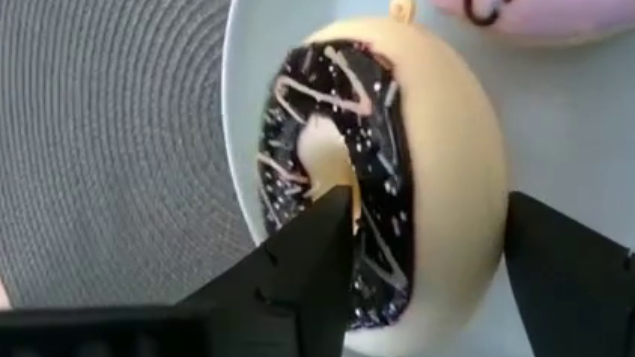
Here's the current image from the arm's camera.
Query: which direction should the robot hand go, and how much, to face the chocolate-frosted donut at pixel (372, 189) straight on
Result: left 0.013 m, then up 0.010 m
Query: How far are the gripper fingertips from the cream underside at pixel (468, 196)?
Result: 0.015 m
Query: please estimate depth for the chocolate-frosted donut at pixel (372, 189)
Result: 0.099 m
